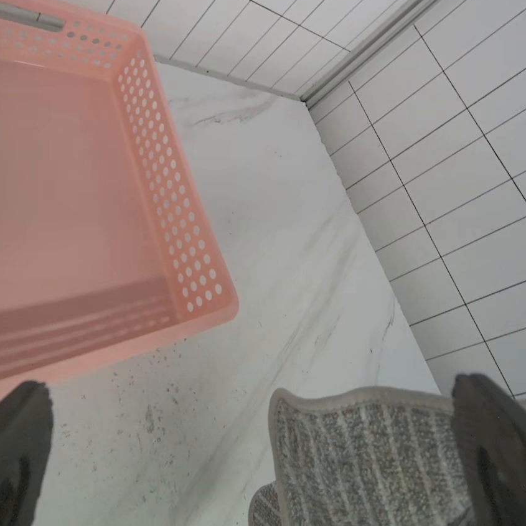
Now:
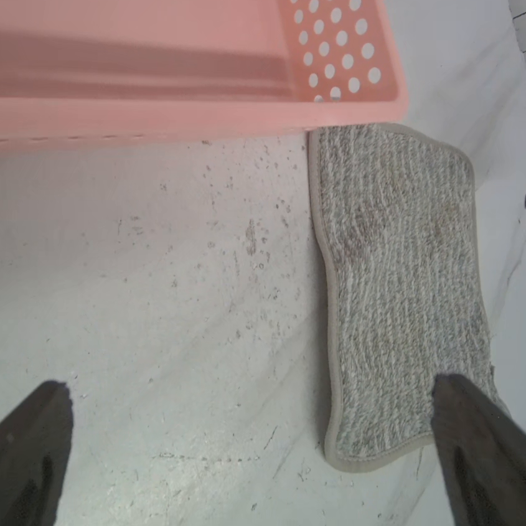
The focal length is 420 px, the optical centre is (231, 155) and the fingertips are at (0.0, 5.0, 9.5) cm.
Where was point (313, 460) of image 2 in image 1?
out of view
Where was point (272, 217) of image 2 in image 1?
[165, 399]
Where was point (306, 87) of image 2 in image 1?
[181, 297]
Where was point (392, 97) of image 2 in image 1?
[231, 302]
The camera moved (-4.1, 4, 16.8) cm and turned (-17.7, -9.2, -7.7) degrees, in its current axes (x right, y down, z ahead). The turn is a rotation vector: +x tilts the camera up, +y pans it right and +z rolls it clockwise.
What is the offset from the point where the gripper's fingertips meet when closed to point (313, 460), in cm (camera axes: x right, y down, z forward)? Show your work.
Same point in image 1: out of view, so can't triangulate
Depth: about 25.2 cm
Right of the camera: about 4.9 cm
Down from the camera: about 17.2 cm
From the fingertips = (right, down, depth) - fingertips = (4.9, 17.2, 25.2) - (0.0, 5.0, 9.5) = (4.9, 12.2, 15.7) cm
Would the fingertips close on that exact spot? no
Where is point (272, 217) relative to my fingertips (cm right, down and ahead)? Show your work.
Same point in image 1: (165, 399)
Lens distortion: small
Without the rotation = (165, 399) rotated by (17.7, 9.2, 7.7) degrees = (217, 241)
Shift in x = 217 - 272 = -55 px
Pixels from centre = 217 - 231 = -14 px
Depth = (focal length * move right - pixels from centre * move ahead) / shift = (420 * (-4.1) - (-14) * 16.8) / (-55) = (-1722 - (-235.2)) / (-55) = -1486.8 / (-55) = 27.0 cm
Right of the camera: about 2.6 cm
Down from the camera: about 3.7 cm
From the fingertips = (right, down, depth) - fingertips = (2.6, 3.7, 27.0) - (0.0, 5.0, 9.5) = (2.6, -1.3, 17.5) cm
Would the fingertips close on that exact spot? no
